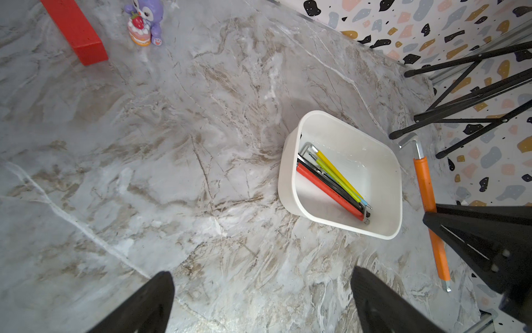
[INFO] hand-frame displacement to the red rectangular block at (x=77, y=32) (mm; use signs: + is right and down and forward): (-204, -125, 187)
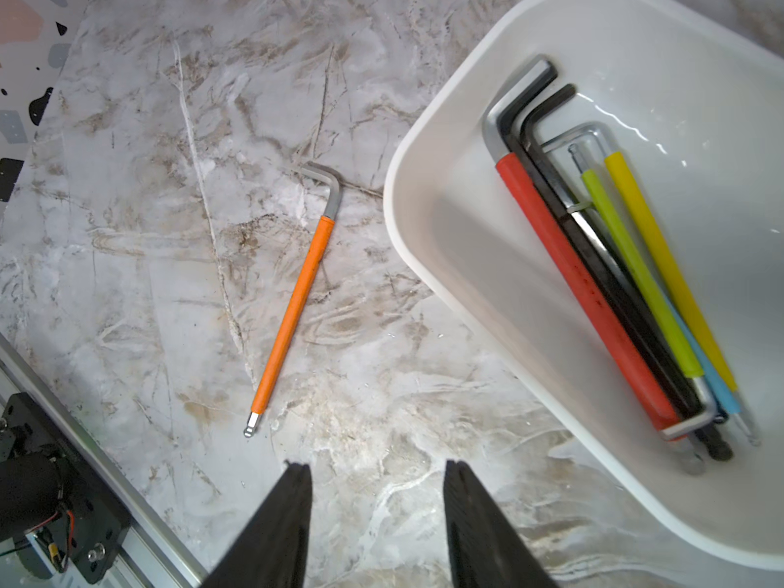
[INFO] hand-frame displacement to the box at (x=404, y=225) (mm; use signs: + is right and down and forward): (13, -33, 124)
